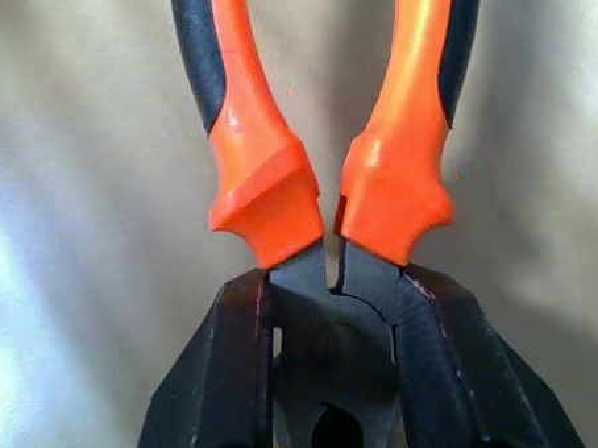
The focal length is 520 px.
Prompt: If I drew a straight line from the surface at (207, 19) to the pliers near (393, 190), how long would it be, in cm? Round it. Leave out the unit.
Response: 4

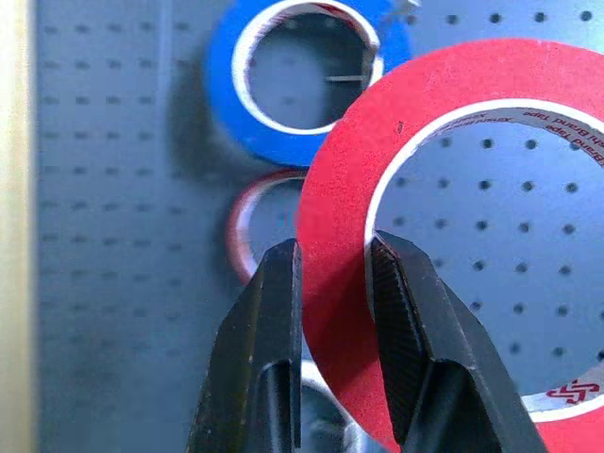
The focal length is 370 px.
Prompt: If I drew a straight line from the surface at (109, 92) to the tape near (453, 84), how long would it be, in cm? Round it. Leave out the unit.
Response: 23

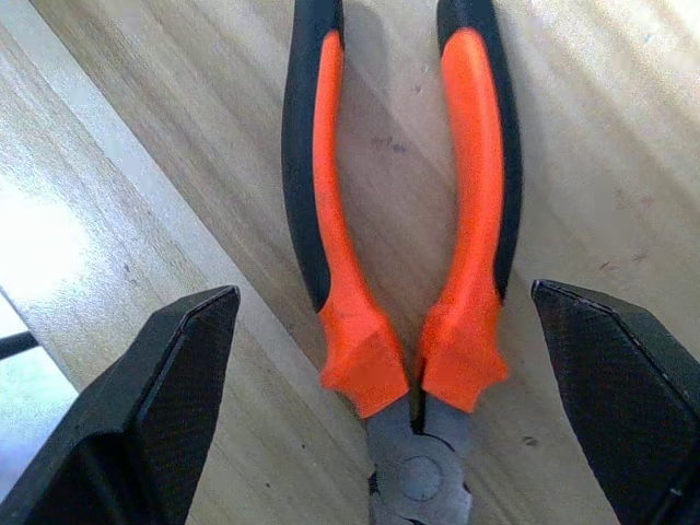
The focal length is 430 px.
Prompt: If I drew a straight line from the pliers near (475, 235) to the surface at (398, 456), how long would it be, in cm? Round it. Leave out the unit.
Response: 6

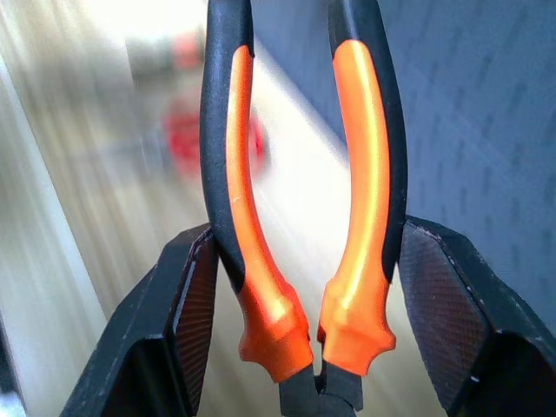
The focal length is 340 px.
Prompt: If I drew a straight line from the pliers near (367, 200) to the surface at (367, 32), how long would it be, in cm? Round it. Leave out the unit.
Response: 4

